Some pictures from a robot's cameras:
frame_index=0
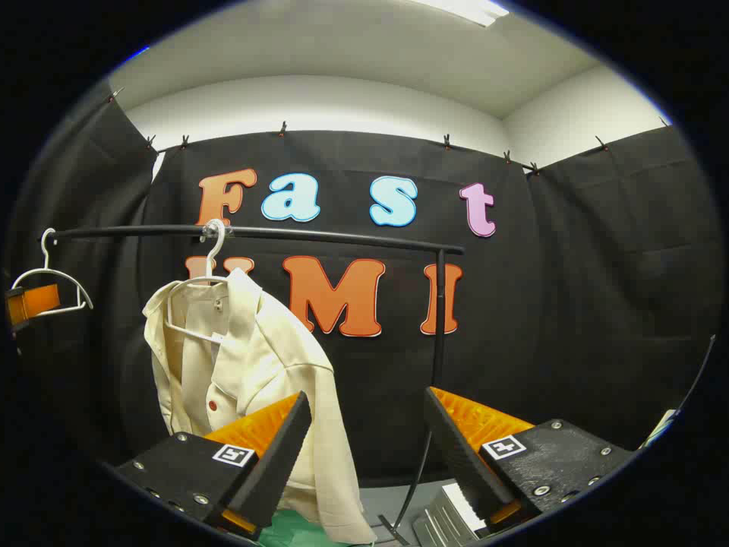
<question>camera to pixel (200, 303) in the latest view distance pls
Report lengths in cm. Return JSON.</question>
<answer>{"value_cm": 33}</answer>
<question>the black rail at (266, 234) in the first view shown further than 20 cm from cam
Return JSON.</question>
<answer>{"value": true}</answer>
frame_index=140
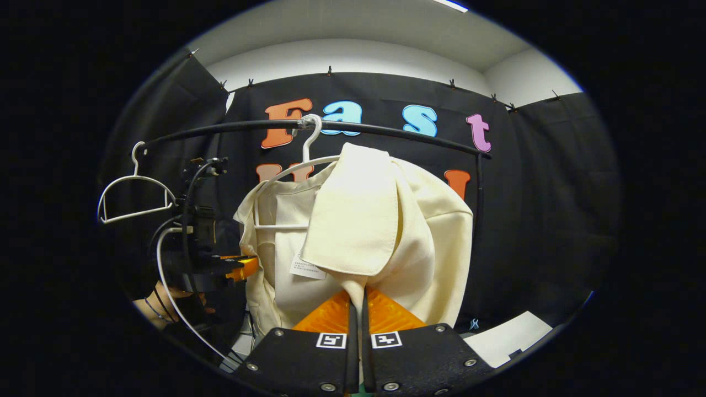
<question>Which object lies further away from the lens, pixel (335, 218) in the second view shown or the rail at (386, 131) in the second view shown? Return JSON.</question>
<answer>{"value": "rail at (386, 131) in the second view shown"}</answer>
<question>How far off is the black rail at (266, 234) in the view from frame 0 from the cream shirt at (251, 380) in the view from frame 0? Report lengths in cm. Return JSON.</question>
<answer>{"value_cm": 25}</answer>
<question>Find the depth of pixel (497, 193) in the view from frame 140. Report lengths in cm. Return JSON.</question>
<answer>{"value_cm": 85}</answer>
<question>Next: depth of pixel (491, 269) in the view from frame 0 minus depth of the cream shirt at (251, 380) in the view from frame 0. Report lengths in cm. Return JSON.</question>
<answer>{"value_cm": 81}</answer>
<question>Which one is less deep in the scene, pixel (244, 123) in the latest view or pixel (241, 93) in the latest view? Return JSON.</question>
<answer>{"value": "pixel (244, 123) in the latest view"}</answer>
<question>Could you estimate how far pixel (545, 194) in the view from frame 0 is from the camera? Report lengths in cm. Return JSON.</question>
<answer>{"value_cm": 107}</answer>
